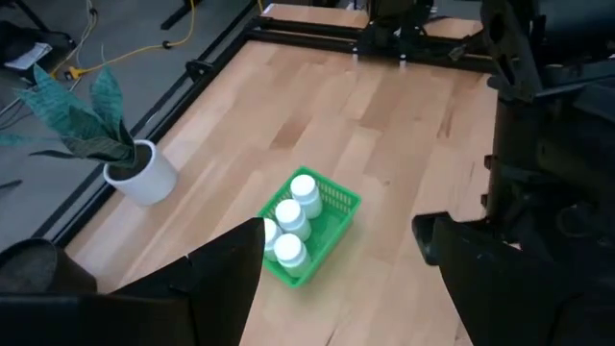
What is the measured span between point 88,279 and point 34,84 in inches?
120.25

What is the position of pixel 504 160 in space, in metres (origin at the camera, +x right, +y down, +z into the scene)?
(0.153, -0.012, 0.242)

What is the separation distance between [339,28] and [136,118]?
1.89 metres

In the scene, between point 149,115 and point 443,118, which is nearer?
point 443,118

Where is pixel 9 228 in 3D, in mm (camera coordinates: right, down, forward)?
(-1717, 294, 1756)

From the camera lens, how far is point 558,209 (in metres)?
0.23

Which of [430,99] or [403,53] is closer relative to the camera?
[430,99]

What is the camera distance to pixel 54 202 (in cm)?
181.5

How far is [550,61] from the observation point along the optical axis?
191mm

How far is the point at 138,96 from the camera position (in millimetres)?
2297

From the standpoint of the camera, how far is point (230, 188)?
1.807ft

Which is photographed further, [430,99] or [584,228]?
[430,99]

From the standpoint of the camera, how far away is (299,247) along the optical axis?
0.39 m

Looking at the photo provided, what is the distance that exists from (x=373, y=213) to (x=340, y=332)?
175mm

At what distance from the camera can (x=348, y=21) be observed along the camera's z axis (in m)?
0.79

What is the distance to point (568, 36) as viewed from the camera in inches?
7.10

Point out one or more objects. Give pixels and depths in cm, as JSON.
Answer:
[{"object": "basket", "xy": [338, 208], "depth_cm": 48.4}]

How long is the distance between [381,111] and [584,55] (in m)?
0.42
